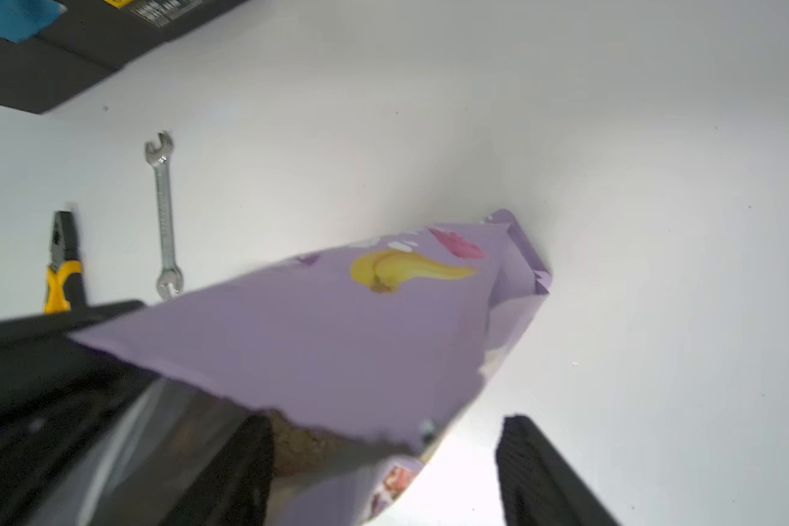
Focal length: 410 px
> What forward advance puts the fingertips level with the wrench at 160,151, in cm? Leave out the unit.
31.5
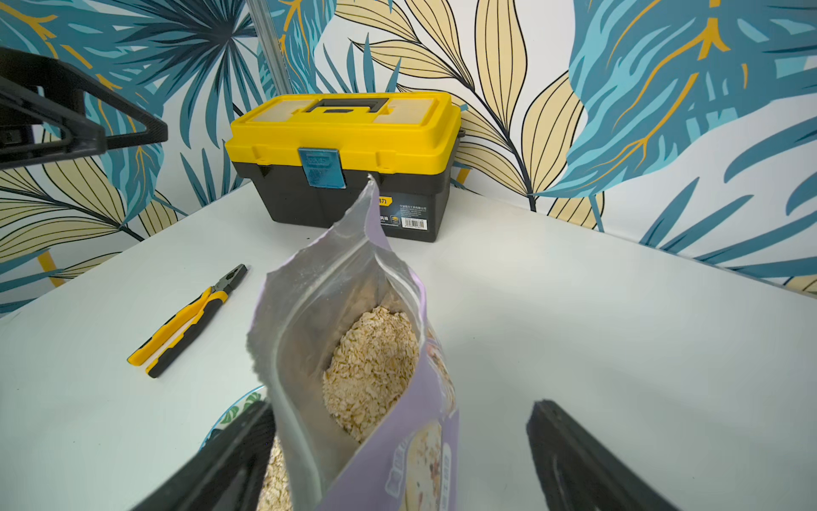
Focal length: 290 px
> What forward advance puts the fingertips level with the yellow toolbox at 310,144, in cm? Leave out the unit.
37.1
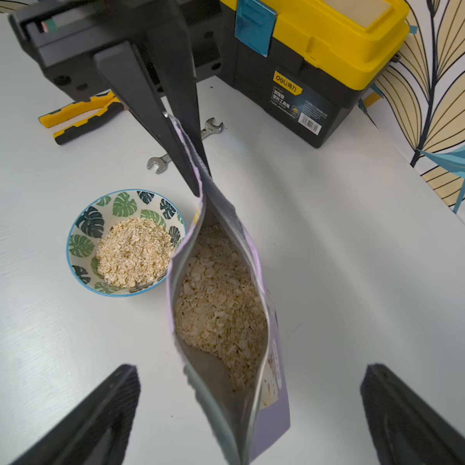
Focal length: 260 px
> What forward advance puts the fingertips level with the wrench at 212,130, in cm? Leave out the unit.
40.6
